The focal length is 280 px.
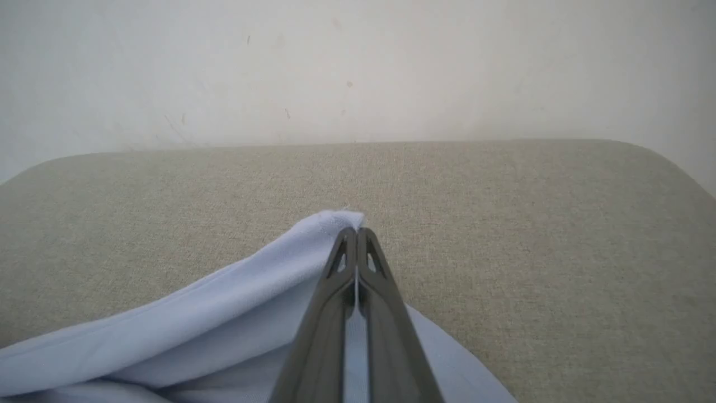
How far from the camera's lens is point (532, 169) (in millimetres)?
313

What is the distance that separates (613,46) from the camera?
37.0cm

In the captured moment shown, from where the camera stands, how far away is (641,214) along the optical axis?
9.91 inches

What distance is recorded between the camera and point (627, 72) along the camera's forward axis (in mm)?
389

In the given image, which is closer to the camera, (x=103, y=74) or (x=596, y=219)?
(x=596, y=219)

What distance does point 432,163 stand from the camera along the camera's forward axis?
13.37 inches

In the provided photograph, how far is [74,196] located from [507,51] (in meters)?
0.65

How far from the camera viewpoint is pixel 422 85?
450 millimetres

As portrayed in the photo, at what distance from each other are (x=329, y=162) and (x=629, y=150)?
0.39 meters

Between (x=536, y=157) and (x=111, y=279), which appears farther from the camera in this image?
(x=536, y=157)

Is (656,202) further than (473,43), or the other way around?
(473,43)

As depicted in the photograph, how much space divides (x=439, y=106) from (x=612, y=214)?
0.970ft

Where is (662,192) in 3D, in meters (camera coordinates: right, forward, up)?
(0.321, 0.274, 0.008)

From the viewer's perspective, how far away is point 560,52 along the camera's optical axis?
1.267 ft

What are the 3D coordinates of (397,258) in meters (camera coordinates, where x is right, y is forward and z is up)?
(0.035, 0.235, -0.050)

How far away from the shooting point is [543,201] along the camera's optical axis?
0.27m

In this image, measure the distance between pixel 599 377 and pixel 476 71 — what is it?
15.94 inches

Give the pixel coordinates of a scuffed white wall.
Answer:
(358, 67)
